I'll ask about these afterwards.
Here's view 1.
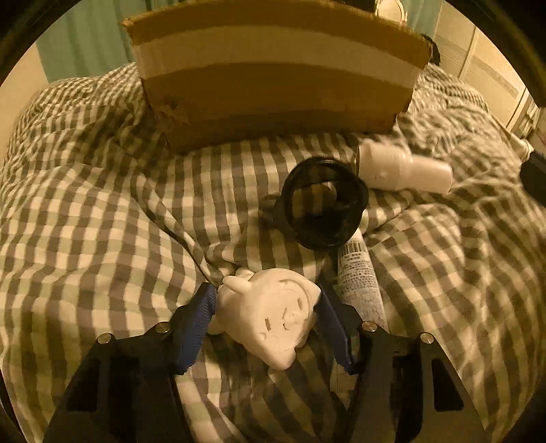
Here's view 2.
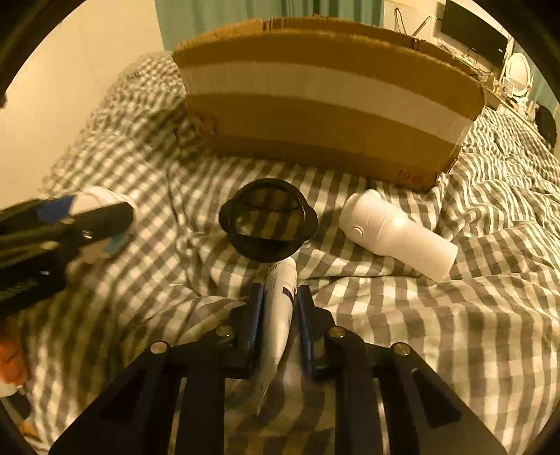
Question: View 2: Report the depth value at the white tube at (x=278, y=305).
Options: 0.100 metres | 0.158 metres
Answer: 0.100 metres

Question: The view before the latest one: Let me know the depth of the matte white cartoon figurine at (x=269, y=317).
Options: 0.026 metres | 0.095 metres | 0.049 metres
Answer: 0.095 metres

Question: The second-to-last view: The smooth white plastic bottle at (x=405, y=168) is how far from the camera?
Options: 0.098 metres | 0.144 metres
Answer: 0.144 metres

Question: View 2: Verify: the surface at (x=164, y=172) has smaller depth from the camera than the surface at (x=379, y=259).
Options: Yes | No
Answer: No

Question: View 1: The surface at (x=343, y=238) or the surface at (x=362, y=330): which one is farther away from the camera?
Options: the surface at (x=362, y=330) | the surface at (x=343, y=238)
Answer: the surface at (x=343, y=238)

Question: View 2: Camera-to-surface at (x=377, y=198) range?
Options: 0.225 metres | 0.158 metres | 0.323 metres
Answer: 0.158 metres

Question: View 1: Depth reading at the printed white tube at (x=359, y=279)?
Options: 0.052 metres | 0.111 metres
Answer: 0.111 metres

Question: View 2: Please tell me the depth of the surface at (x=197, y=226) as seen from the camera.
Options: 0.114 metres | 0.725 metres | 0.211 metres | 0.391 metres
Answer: 0.211 metres

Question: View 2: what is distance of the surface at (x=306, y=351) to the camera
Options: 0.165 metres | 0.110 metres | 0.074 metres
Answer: 0.074 metres

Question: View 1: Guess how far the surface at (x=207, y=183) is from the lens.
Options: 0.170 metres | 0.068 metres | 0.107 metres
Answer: 0.170 metres

